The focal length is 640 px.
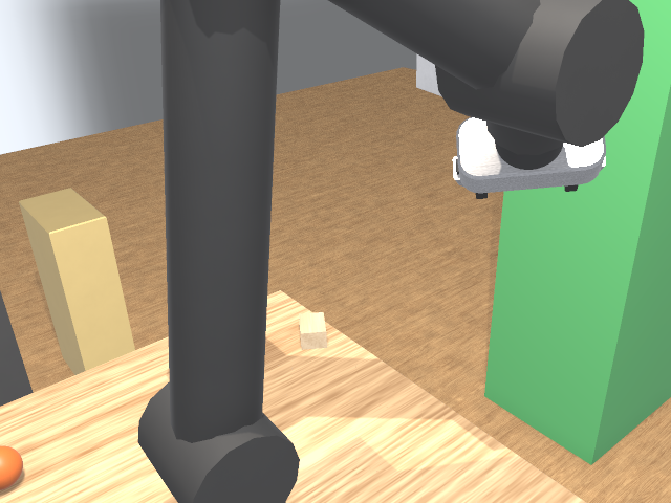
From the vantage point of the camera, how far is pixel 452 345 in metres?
2.396

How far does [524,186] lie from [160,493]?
1.484 ft

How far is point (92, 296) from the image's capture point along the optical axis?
203.5 cm

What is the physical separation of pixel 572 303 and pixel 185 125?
5.092 ft

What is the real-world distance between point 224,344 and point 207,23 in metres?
0.200

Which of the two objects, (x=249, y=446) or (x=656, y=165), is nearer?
(x=249, y=446)

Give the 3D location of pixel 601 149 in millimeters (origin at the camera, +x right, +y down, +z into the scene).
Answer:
(213, -82, 515)

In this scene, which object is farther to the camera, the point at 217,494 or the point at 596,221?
the point at 596,221

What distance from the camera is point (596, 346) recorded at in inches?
67.40

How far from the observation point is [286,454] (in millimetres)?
477

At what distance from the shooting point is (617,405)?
1.815 meters

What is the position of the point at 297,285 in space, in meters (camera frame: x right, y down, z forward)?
(-0.167, 0.149, 2.819)

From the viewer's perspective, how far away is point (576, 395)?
1.820 metres

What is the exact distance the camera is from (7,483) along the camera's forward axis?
0.631m

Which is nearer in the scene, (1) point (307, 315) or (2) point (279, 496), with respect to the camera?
(2) point (279, 496)

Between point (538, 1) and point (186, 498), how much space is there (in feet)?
1.301

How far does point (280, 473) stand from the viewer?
18.91 inches
